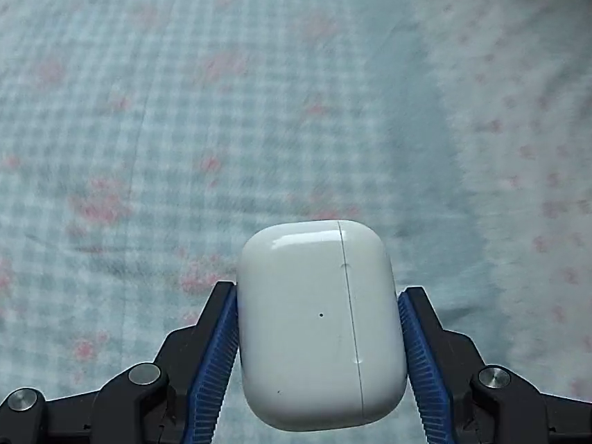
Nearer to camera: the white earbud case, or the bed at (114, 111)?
I'd say the white earbud case.

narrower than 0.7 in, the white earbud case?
no

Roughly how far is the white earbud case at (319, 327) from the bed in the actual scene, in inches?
I'd say 11.4 in.

